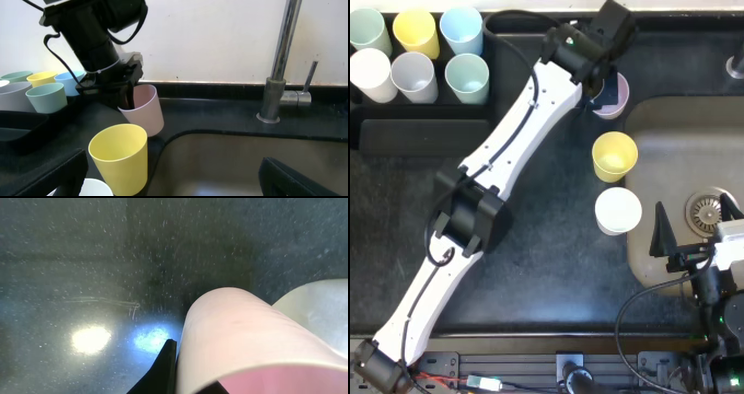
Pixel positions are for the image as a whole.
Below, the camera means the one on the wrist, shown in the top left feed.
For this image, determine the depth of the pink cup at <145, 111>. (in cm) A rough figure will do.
30 centimeters

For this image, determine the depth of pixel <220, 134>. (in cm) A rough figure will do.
39 centimeters

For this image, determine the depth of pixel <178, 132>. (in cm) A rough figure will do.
40 centimeters

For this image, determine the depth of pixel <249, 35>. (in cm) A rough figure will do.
44 centimeters

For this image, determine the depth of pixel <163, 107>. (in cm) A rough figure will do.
50 centimeters

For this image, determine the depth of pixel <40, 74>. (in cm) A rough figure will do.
55 centimeters

